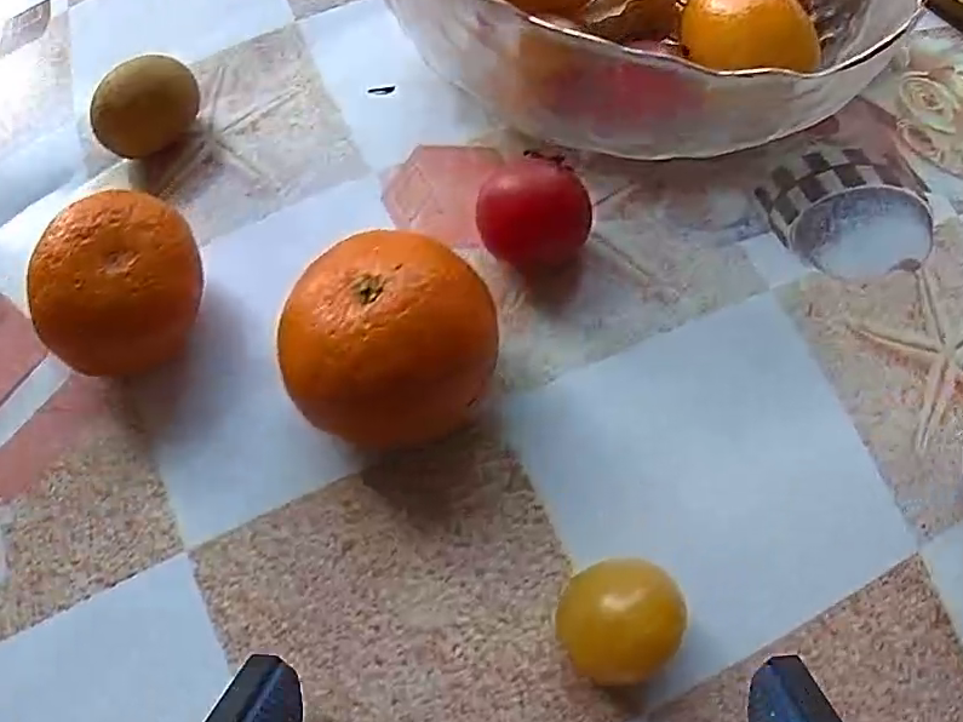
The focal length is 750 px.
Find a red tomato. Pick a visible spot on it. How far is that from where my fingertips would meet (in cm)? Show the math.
Where the fingertips would meet: pixel (522, 662), depth ~ 13.1 cm
Red tomato: pixel (532, 212), depth ~ 13.7 cm
Ahead = object depth - fingertip depth = 13.7 - 13.1 = 0.6 cm
Right of the fingertips ~ 0.2 cm
Down from the fingertips ~ -8.3 cm
Straight-line distance = sqrt(ahead**2 + right**2 + down**2) = sqrt(0.6**2 + 0.2**2 + (-8.3)**2) = 8.3 cm
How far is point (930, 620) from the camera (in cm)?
13.5
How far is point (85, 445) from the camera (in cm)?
13.8
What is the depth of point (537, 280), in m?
0.152
